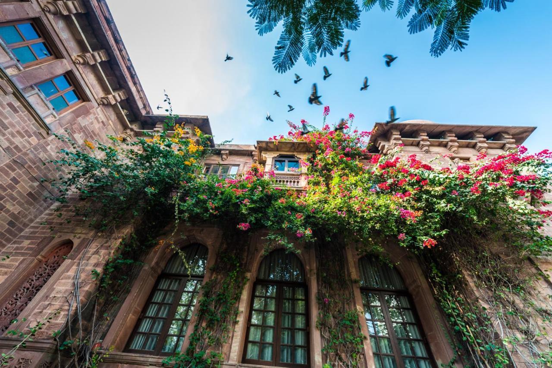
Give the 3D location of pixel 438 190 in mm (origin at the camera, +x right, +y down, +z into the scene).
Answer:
(4063, 156, 5340)

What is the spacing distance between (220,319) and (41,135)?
7.05 m

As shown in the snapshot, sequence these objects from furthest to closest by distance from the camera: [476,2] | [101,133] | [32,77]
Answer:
[101,133] > [32,77] > [476,2]

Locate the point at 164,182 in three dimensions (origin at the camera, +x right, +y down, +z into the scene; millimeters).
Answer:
(-3178, -43, 6082)

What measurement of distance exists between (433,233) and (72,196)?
33.0 ft

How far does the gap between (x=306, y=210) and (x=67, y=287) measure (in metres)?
5.70

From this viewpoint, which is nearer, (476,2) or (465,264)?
(476,2)

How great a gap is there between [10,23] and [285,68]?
8.23 m

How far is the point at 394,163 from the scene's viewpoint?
642 cm

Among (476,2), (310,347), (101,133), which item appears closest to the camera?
(476,2)

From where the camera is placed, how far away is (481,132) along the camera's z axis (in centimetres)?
928

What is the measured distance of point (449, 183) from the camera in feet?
17.9

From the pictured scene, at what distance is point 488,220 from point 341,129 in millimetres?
5382

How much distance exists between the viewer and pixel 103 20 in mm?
7559

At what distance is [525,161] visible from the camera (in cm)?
537

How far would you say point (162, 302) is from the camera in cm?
561

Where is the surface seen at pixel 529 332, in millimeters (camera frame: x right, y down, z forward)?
(5139, 3008, 4320)

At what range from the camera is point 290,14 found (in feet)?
6.85

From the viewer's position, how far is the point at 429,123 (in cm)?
916

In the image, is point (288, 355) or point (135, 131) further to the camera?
point (135, 131)

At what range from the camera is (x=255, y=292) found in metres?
5.82

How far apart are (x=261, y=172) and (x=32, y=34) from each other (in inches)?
305

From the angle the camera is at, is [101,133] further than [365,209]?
Yes
